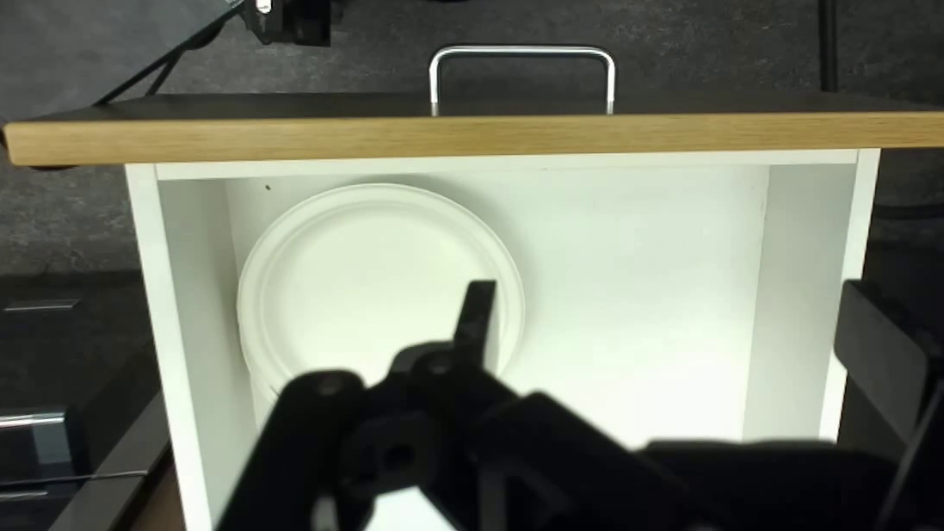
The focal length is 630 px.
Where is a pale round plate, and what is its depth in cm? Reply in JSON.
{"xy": [363, 265], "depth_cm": 40.8}
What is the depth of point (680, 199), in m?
0.440
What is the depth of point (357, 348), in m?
0.425
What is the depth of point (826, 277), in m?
0.384
